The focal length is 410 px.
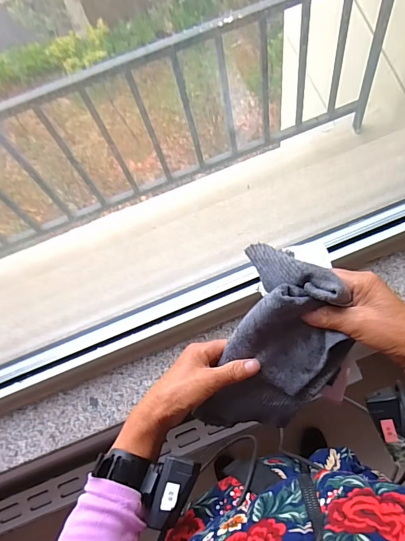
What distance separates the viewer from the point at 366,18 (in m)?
1.32

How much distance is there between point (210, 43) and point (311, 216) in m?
0.71

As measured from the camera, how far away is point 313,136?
174.4cm

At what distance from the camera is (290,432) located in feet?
4.13

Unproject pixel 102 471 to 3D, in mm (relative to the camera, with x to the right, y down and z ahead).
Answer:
(-93, 188, 367)

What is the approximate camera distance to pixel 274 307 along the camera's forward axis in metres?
0.38

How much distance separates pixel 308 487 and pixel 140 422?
18.7 centimetres

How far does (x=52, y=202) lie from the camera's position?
59.59 inches

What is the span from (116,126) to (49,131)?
0.18 m

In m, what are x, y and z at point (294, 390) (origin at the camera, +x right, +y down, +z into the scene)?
(0.101, 0.132, 0.428)

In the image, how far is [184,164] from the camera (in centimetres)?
157.8

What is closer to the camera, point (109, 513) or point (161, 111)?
point (109, 513)

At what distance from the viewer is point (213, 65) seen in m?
1.32

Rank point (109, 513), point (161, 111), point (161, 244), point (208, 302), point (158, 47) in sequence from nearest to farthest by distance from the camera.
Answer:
point (109, 513) < point (208, 302) < point (161, 244) < point (158, 47) < point (161, 111)

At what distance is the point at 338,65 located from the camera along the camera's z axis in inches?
56.48

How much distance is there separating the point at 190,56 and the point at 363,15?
51.2cm

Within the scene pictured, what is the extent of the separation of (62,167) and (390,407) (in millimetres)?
1315

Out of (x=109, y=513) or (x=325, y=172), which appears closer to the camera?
(x=109, y=513)

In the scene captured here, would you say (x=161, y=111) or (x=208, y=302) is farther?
(x=161, y=111)

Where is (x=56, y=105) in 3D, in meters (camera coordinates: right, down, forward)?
(-0.374, -0.410, 1.305)

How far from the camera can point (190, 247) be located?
2.622ft

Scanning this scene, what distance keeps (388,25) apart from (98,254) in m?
1.12

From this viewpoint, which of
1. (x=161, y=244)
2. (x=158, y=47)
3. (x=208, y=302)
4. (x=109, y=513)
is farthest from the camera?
(x=158, y=47)
